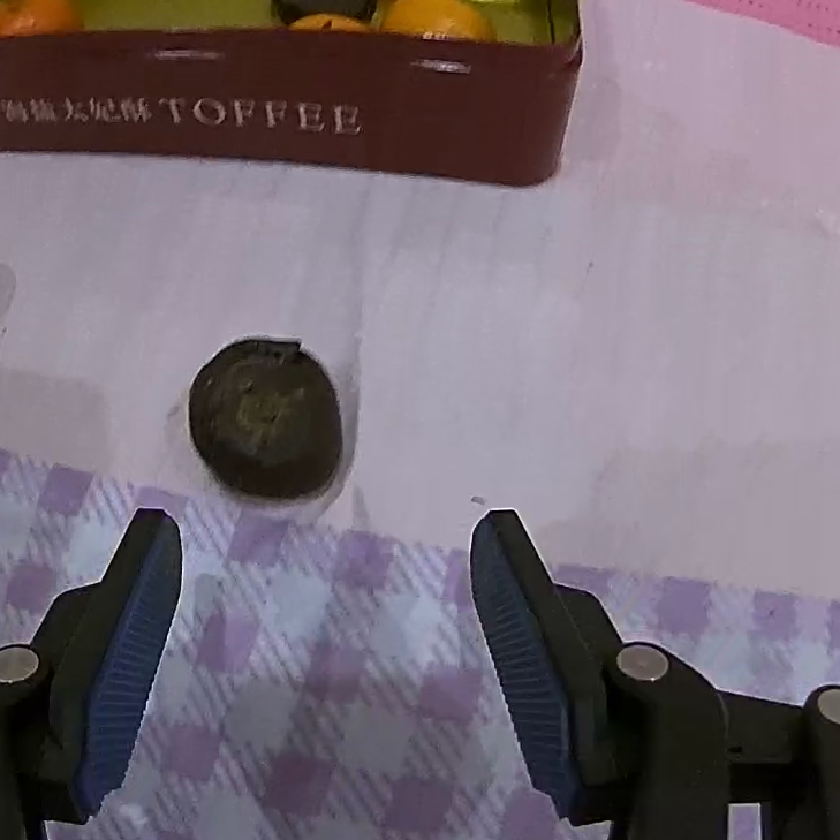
Input: Do you think the dark wrinkled fruit seen at <260, 401> is too wide for the gripper fingers if they open to 0.5 inches? (yes/no)
Output: Yes.
Input: Which way does the dark wrinkled fruit seen at <260, 401> need to move, left or right, to be horizontally centred in the photo?
Output: Right.
